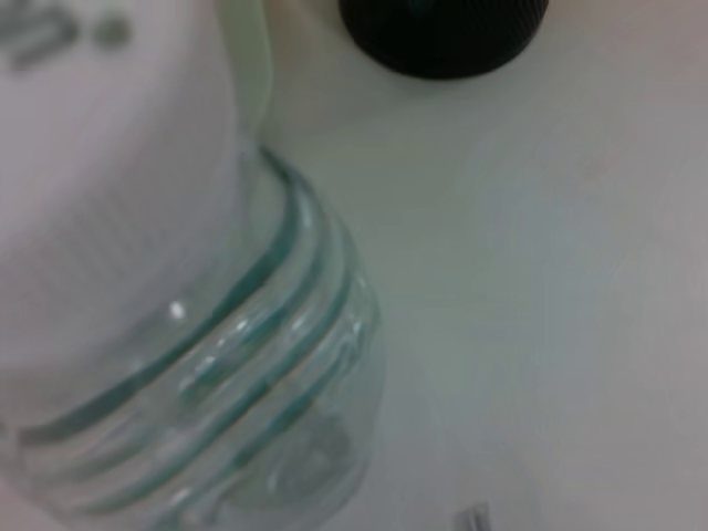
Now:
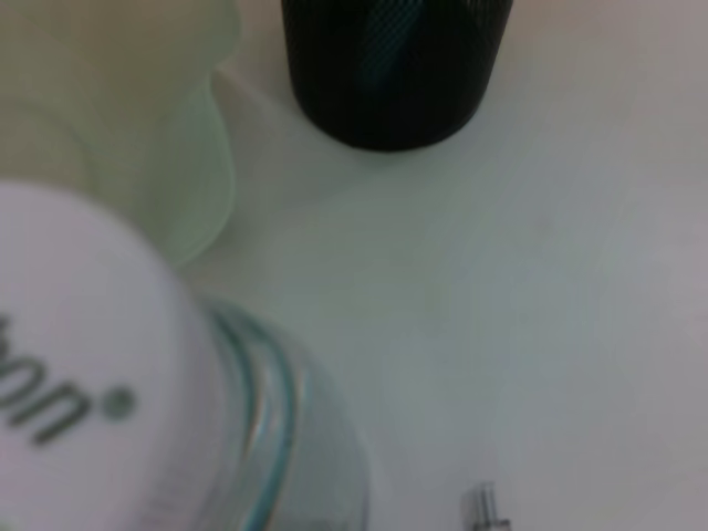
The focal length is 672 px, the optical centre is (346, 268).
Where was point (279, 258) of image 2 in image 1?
[315, 180]
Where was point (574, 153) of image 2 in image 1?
[632, 89]
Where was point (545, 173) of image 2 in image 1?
[600, 108]
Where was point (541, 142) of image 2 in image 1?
[597, 76]
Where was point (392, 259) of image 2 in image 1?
[431, 187]
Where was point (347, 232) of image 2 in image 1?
[387, 158]
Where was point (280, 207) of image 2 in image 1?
[320, 129]
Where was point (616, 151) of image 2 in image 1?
[677, 89]
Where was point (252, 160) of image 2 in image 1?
[294, 82]
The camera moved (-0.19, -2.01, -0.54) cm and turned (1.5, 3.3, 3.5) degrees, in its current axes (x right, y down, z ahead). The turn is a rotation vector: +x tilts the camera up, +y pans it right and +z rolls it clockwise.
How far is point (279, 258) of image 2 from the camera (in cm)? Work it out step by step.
Match in image 1: (315, 180)
Lens distortion: small
With the camera's turn undone = (315, 180) rotated by (-1.5, -3.3, -3.5) degrees = (271, 201)
Disparity in y = 201 - 258 = -57 px
Pixels from centre = 201 - 268 = -67 px
Depth = (focal length * move down - pixels from centre * move ahead) / disparity = (672 * (-2.01) - (-67) * (-0.54)) / (-57) = (-1350.72 - 36.18) / (-57) = -1386.9 / (-57) = 24.3 cm
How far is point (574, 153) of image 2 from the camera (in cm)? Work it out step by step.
Match in image 1: (632, 89)
Lens distortion: small
With the camera's turn undone = (632, 89) rotated by (-1.5, -3.3, -3.5) degrees = (575, 96)
Disparity in y = 96 - 153 = -57 px
Pixels from centre = 96 - 268 = -172 px
Depth = (focal length * move down - pixels from centre * move ahead) / disparity = (672 * (-2.01) - (-172) * (-0.54)) / (-57) = (-1350.72 - 92.88) / (-57) = -1443.6 / (-57) = 25.3 cm
